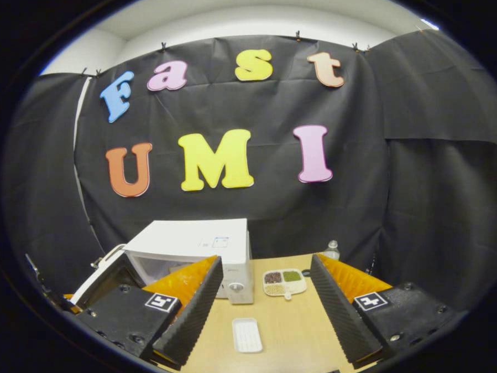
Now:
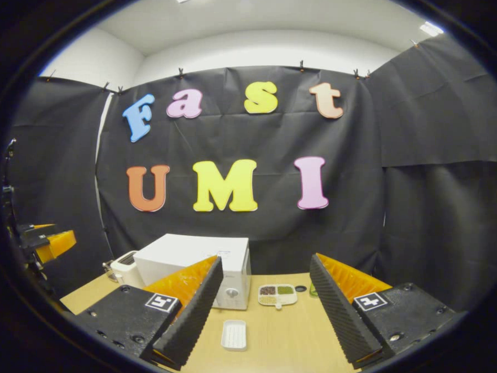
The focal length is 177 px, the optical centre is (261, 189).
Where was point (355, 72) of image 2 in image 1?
[354, 45]
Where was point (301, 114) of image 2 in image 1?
[298, 81]
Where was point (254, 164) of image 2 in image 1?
[247, 134]
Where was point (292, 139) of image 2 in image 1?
[289, 107]
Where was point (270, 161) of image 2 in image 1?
[266, 130]
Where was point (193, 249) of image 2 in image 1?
[186, 237]
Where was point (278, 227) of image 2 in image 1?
[278, 204]
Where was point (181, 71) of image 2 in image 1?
[163, 45]
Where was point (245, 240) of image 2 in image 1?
[243, 221]
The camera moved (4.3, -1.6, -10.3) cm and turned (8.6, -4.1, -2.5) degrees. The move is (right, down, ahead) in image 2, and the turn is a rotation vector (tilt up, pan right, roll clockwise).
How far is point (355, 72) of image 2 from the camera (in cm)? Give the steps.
Match in image 1: (354, 45)
Lens distortion: too large to triangulate
Depth by eye ≈ 83.3 cm
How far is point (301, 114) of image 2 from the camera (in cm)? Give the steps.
Match in image 1: (298, 81)
Lens distortion: too large to triangulate
Depth by eye ≈ 89.4 cm
